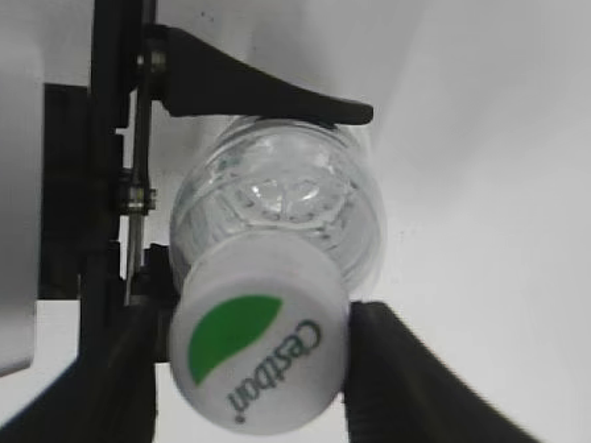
| alignment offset from the gripper axis to the white cap seen at (257, 340) | right 0cm, up 1cm |
| fingertips to the bottle seen at (275, 301) | 2cm |
